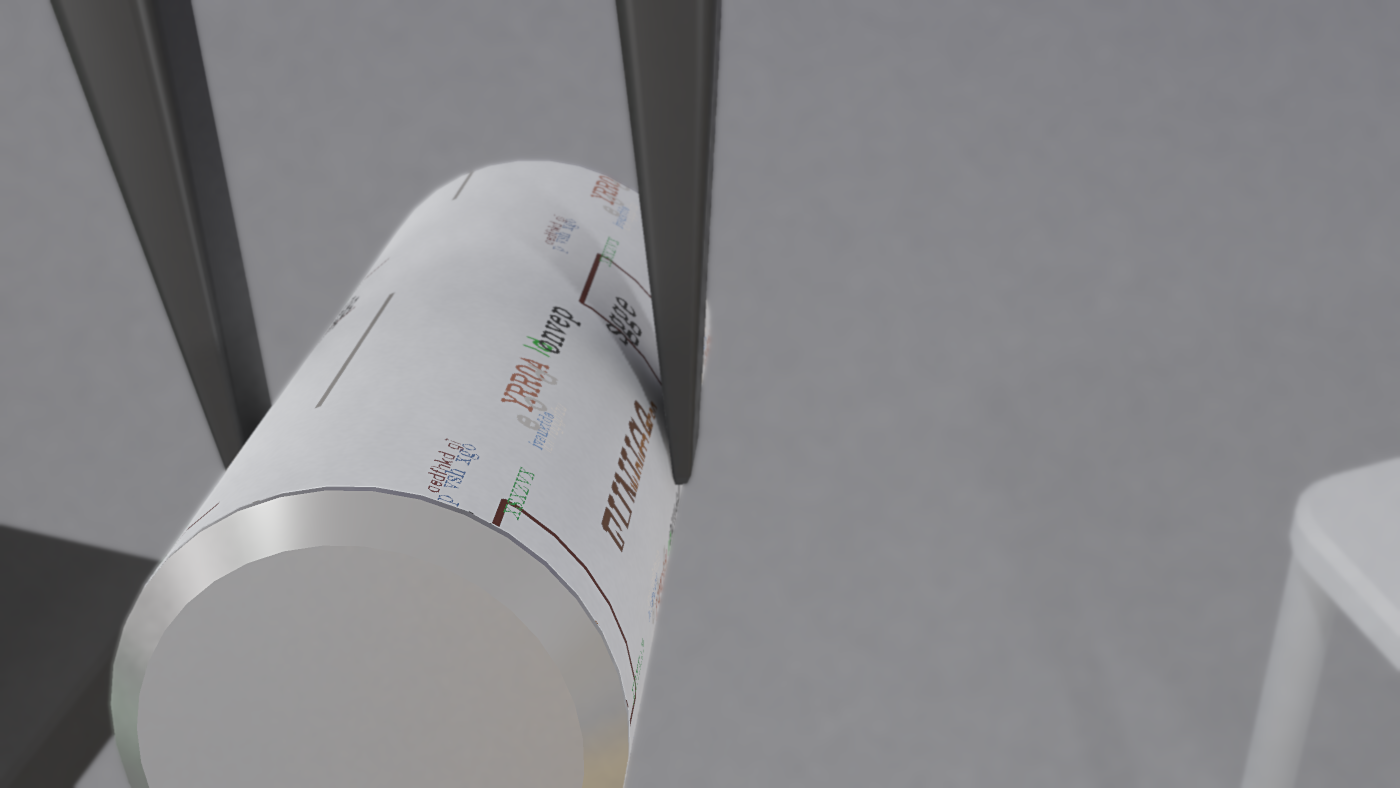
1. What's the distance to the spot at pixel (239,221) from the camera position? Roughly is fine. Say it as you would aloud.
two thousand two hundred three millimetres
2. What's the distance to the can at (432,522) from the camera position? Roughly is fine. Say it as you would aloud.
two hundred three millimetres
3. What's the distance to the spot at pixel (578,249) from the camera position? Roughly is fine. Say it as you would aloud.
two hundred eighty-five millimetres
